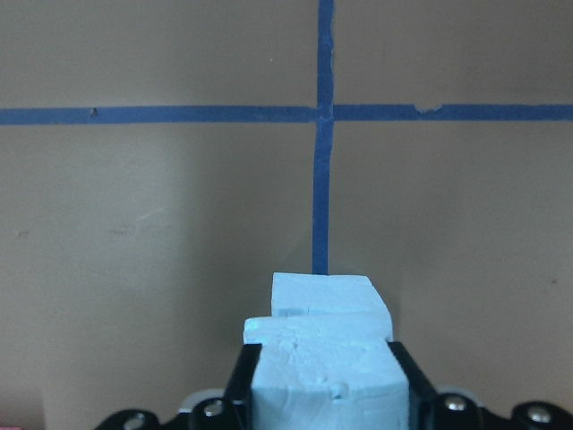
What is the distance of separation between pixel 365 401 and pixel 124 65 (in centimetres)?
22.3

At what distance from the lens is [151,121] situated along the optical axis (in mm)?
250

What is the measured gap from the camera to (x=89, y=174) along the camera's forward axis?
10.07 inches

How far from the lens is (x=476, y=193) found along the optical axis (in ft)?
0.85

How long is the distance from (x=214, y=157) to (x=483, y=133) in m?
0.16

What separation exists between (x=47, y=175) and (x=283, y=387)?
212 millimetres

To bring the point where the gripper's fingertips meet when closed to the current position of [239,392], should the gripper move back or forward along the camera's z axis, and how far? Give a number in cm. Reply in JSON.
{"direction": "back", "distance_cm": 4.0}

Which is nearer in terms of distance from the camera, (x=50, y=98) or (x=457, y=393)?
(x=457, y=393)

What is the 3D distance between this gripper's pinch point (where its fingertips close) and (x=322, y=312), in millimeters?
40

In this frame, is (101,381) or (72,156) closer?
(72,156)

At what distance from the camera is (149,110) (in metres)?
0.25

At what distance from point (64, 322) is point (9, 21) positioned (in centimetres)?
18.7

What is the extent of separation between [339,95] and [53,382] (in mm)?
267

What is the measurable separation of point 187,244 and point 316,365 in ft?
0.49

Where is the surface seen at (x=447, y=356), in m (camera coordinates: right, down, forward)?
(0.106, 0.094, 0.278)

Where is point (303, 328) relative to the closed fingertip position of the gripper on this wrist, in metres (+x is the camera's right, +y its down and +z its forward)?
(-0.007, -0.014, 0.001)

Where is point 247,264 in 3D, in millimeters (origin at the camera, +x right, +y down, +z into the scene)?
(-27, 31, 266)

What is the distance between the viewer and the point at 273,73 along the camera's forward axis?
9.67 inches

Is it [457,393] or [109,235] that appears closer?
[457,393]

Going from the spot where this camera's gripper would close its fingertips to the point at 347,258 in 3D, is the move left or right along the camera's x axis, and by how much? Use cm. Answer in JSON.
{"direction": "right", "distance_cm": 2.5}

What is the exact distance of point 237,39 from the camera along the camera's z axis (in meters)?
0.24

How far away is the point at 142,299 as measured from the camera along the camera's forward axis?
0.27 metres

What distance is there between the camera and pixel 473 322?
0.900 feet

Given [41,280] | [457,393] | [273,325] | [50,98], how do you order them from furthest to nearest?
[41,280], [50,98], [273,325], [457,393]

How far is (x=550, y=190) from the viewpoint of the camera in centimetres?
25.9

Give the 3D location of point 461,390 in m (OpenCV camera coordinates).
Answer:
(0.118, 0.119, 0.283)

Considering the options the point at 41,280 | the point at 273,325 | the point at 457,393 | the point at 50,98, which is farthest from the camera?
the point at 41,280
